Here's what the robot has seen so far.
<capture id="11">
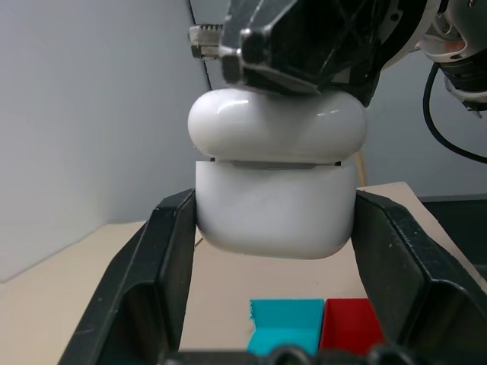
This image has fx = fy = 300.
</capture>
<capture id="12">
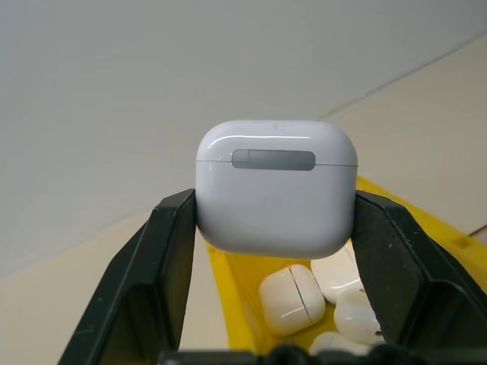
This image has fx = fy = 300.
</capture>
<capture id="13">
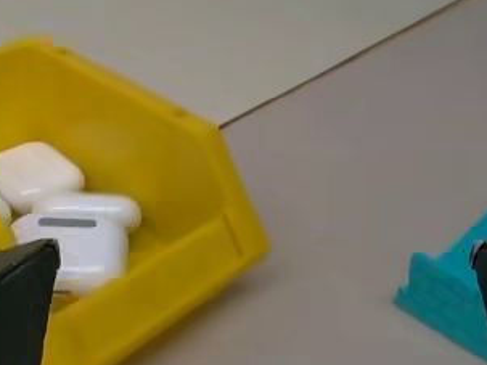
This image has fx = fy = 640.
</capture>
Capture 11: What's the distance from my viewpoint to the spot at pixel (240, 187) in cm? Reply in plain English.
8.6cm.
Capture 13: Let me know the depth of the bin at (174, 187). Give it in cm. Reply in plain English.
It's roughly 28.6cm from the lens.
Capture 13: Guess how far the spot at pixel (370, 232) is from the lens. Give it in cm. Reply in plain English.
34.0cm from the camera.
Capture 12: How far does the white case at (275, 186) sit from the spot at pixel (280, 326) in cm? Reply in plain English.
Somewhere around 14.3cm.
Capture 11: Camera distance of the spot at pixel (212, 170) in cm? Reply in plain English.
Roughly 8.8cm.
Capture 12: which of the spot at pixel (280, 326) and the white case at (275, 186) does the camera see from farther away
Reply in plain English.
It would be the spot at pixel (280, 326).
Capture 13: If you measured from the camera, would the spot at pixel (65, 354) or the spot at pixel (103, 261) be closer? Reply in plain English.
Closer: the spot at pixel (65, 354)
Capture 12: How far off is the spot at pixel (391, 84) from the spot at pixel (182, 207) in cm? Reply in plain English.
The distance is about 61.6cm.
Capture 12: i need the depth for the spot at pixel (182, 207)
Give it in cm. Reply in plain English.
I'd say 8.4cm.
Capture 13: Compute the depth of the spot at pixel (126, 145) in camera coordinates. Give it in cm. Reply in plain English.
About 29.7cm from the camera.
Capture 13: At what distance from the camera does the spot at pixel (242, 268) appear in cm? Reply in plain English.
The spot at pixel (242, 268) sits about 26.9cm away.
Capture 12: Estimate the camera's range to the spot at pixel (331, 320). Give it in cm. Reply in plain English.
Roughly 19.8cm.
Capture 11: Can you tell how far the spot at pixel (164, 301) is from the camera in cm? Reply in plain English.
Roughly 6.2cm from the viewpoint.
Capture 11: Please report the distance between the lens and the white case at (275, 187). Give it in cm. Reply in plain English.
The camera is 8.5cm from the white case at (275, 187).
